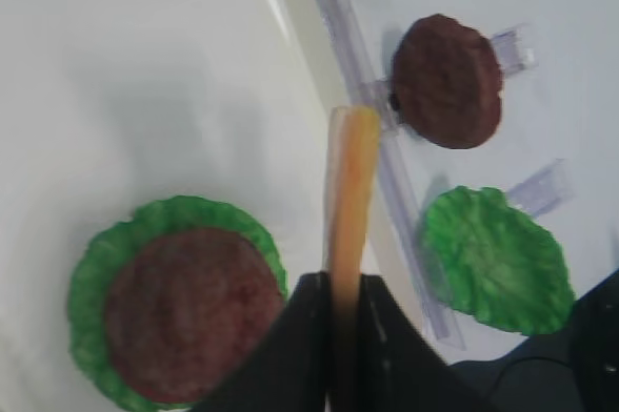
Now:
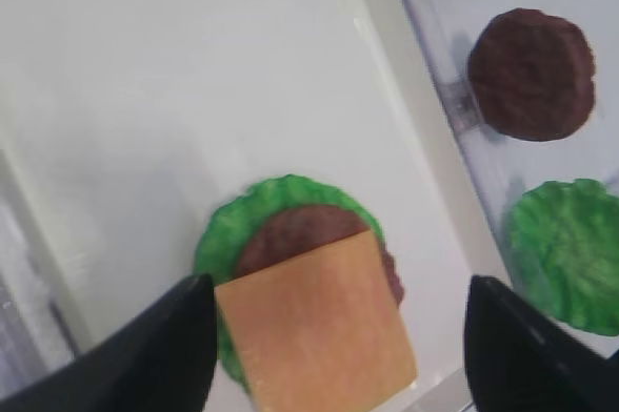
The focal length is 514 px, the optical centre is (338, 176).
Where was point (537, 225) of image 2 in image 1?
[450, 225]
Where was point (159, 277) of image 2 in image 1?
[44, 293]
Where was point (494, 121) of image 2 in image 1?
[414, 123]
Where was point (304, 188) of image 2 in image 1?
[195, 208]
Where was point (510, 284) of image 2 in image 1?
[409, 285]
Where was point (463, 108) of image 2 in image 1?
[387, 108]
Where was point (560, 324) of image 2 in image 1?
[470, 314]
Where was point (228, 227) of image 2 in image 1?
[108, 251]
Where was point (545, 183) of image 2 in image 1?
[457, 187]
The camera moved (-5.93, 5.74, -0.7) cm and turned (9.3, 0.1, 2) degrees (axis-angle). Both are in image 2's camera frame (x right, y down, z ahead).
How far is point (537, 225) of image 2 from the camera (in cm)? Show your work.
In image 1: (450, 225)
Lens distortion: small
Without the rotation = (450, 225) rotated by (-9.3, -0.1, -2) degrees = (455, 307)
Disparity in x = 455 - 537 = -82 px
Pixels from centre = 455 - 338 = 117 px
Depth = (focal length * move right - pixels from centre * move ahead) / disparity = (514 * (-5.93) - 117 * (-0.7)) / (-82) = (-3048.02 - (-81.9)) / (-82) = -2966.12 / (-82) = 36.2 cm
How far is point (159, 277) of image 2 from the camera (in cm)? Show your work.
In image 1: (44, 293)
Lens distortion: small
Without the rotation = (44, 293) rotated by (-9.3, -0.1, -2) degrees = (33, 396)
Disparity in x = 33 - 159 = -126 px
Pixels from centre = 33 - 338 = -305 px
Depth = (focal length * move right - pixels from centre * move ahead) / disparity = (514 * (-5.93) - (-305) * (-0.7)) / (-126) = (-3048.02 - 213.5) / (-126) = -3261.52 / (-126) = 25.9 cm
